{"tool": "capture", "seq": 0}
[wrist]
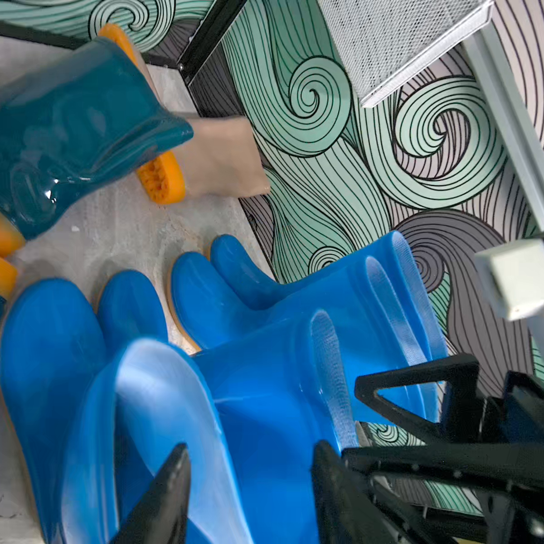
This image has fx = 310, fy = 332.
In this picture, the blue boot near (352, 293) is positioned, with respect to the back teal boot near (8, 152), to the right.
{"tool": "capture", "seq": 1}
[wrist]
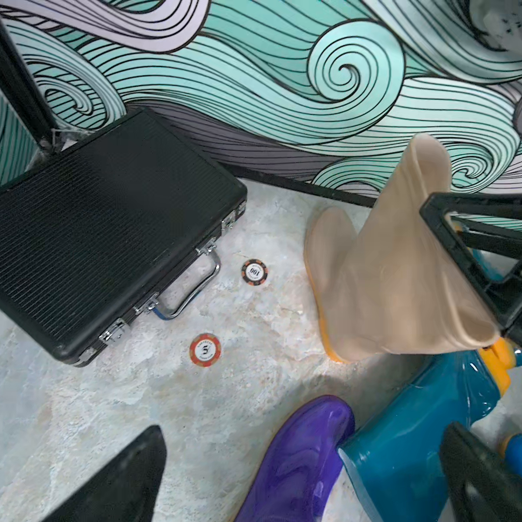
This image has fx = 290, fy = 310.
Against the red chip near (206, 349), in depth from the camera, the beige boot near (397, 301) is closer.
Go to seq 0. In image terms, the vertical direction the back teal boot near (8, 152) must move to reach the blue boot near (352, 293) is down.
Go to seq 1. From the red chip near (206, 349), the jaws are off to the right as seen in the photo.
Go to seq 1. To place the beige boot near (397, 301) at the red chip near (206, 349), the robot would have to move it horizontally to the left in the image.
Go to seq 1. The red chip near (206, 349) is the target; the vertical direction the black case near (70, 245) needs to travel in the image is down.
